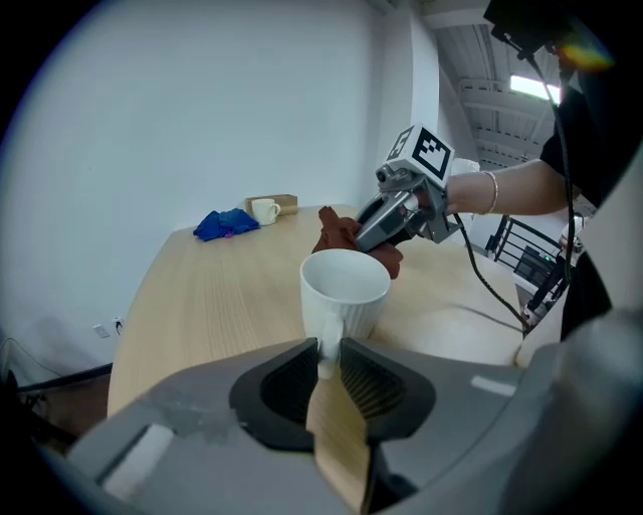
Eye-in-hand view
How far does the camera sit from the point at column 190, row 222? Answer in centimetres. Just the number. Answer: 52.4
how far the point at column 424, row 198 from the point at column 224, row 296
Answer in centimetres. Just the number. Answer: 32.1
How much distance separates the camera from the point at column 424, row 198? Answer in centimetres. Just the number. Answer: 15.2
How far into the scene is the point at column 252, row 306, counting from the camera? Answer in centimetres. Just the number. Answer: 21.4
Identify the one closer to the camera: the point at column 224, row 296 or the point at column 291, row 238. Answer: point at column 224, row 296
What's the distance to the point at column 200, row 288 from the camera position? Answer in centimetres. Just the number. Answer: 22.9
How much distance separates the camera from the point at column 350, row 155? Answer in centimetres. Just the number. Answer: 78.9
